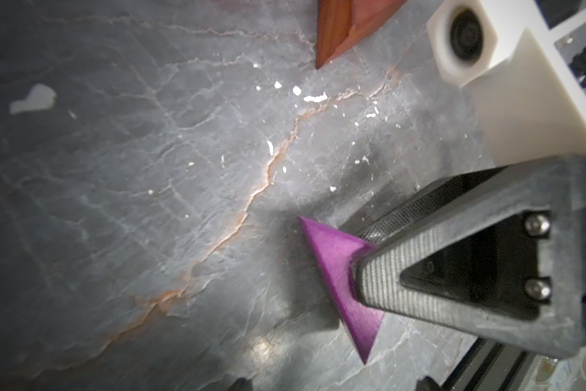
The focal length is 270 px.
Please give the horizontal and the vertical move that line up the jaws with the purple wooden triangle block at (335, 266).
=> 1 mm right; 36 mm up
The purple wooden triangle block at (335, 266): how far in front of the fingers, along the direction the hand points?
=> 18 mm
